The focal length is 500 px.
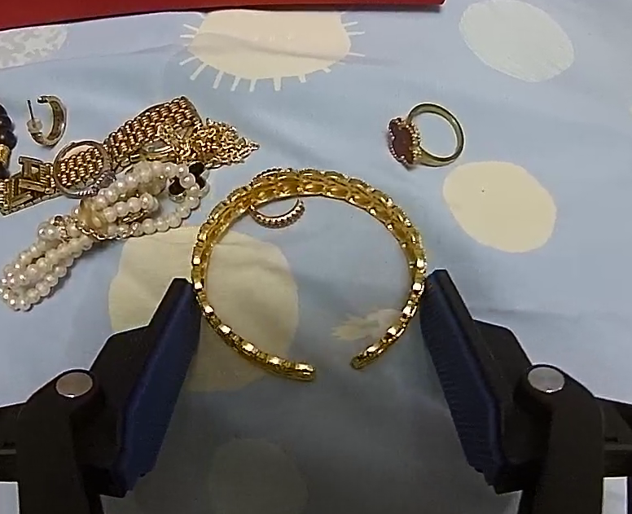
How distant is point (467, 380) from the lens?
90mm

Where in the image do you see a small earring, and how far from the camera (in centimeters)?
(49, 118), 16.0 centimeters

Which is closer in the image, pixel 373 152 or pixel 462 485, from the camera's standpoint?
pixel 462 485

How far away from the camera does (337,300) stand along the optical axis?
129 millimetres

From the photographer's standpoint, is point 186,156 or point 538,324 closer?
point 538,324

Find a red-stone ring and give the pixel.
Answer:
(424, 133)

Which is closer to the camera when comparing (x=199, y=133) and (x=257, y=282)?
(x=257, y=282)

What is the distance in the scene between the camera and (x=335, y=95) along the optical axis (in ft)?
0.51

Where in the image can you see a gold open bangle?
(305, 261)

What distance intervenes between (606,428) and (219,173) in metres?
0.12

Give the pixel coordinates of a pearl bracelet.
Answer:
(94, 228)

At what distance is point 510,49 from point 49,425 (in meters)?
0.18

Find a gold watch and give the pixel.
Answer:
(111, 155)

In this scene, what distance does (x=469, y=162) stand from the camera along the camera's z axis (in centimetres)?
14.6

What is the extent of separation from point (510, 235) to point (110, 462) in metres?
0.11

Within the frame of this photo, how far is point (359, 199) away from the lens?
14.1cm

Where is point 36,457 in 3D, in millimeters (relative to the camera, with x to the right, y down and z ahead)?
(-41, 32, 63)

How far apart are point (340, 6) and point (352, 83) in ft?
0.15

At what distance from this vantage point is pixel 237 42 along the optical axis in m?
0.17

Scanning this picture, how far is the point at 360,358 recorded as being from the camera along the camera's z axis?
0.395 ft

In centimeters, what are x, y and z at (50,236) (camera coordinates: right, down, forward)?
(-7.5, -0.3, 12.9)

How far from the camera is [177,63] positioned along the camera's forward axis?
0.16m
